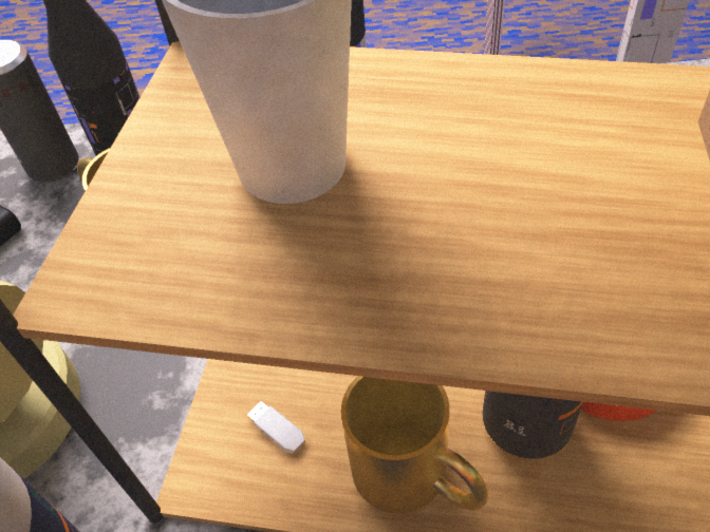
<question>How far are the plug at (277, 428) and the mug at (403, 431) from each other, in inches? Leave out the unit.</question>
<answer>3.6</answer>
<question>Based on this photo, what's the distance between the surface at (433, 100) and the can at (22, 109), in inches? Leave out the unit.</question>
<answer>17.0</answer>
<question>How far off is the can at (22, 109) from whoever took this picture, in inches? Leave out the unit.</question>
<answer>26.1</answer>
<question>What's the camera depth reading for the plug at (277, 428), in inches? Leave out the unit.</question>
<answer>20.6</answer>
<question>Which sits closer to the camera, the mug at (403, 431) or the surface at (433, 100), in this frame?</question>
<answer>surface at (433, 100)</answer>
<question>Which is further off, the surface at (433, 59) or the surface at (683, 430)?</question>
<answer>surface at (683, 430)</answer>
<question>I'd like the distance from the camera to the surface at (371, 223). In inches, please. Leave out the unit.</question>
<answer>13.8</answer>
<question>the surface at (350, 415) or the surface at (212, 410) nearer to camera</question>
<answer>surface at (350, 415)</answer>
